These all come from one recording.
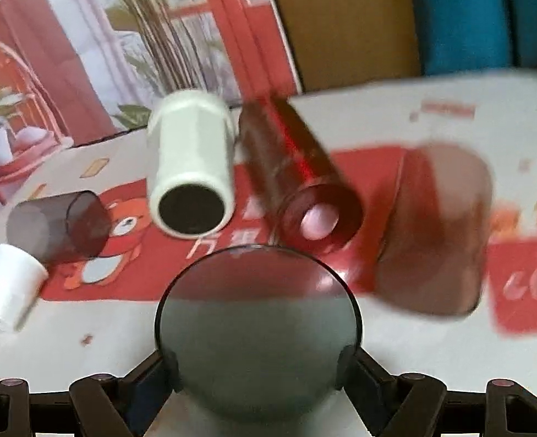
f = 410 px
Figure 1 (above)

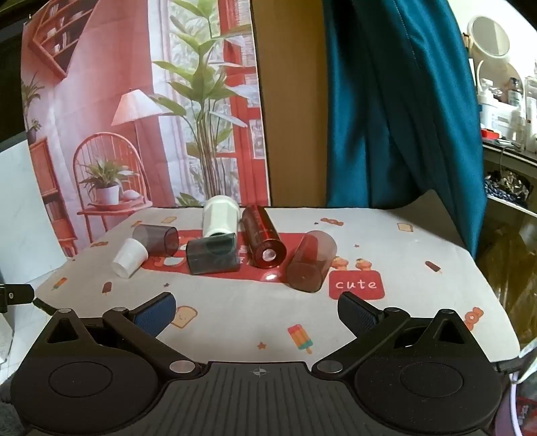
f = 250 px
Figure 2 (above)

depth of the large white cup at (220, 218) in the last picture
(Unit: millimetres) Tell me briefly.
Approximately 510 millimeters.

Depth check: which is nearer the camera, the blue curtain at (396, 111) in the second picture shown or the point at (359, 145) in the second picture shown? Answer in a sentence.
The nearer one is the blue curtain at (396, 111) in the second picture shown.

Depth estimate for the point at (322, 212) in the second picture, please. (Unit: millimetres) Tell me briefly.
Somewhere near 659 millimeters.

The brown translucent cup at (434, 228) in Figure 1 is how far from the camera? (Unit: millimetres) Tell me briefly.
Estimated at 201 millimeters.

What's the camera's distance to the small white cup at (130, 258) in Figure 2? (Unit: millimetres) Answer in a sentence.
I'd say 459 millimeters.

